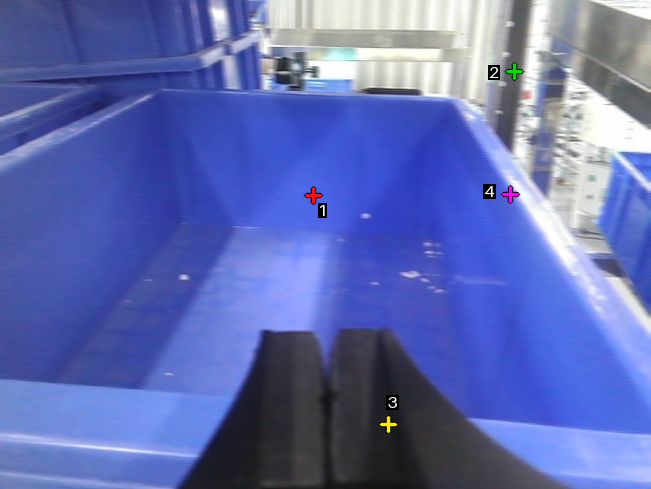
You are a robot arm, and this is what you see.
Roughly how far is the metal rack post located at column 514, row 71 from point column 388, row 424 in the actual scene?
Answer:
about 89.4 cm
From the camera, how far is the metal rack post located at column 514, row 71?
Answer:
about 86.5 cm
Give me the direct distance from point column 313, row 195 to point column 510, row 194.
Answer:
about 31.5 cm
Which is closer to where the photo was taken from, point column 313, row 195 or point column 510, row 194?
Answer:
point column 510, row 194
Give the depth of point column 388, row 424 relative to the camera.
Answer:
about 8.2 cm
